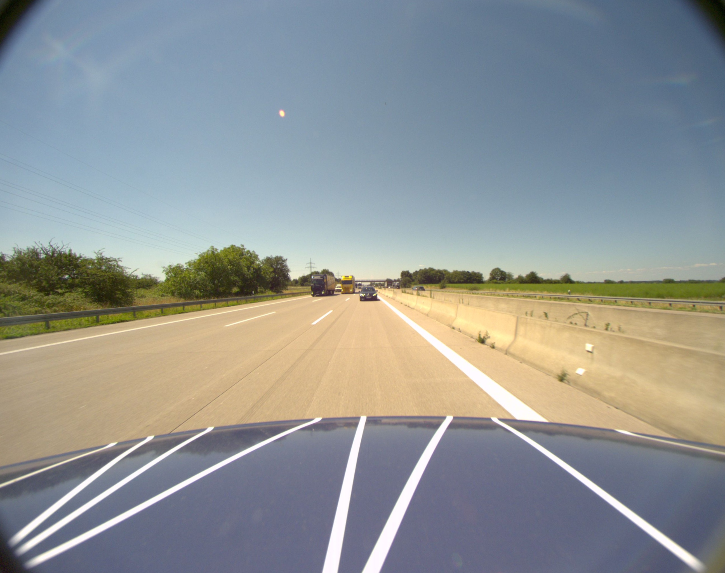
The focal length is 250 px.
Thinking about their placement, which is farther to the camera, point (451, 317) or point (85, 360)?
point (451, 317)

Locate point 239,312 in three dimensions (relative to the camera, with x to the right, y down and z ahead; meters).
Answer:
(-9.01, 1.65, 18.39)

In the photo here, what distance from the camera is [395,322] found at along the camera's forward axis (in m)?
11.1

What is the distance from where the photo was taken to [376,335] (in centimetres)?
847

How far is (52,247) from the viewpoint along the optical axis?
22100 mm

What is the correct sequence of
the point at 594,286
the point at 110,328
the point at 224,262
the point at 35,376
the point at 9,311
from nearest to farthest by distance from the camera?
the point at 35,376
the point at 110,328
the point at 9,311
the point at 224,262
the point at 594,286

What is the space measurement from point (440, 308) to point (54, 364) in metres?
11.6

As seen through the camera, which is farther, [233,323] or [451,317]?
[233,323]

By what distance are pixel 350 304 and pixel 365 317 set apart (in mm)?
8924

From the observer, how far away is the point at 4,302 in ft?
47.4

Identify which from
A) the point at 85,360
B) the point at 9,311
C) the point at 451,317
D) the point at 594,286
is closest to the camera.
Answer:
the point at 85,360

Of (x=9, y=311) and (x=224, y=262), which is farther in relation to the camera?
(x=224, y=262)

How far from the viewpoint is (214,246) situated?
35.9 metres

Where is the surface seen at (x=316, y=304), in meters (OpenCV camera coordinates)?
(-4.36, 1.42, 23.26)

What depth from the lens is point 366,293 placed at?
29293 mm

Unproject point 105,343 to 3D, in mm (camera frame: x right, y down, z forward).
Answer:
(-8561, 1810, 8436)

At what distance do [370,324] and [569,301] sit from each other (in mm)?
27219

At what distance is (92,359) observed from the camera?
655cm

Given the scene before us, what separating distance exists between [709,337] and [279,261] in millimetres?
60169

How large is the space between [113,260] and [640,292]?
64.1m

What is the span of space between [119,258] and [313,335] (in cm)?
2655

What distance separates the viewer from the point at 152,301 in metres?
26.3

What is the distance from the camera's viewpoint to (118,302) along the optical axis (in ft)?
76.5
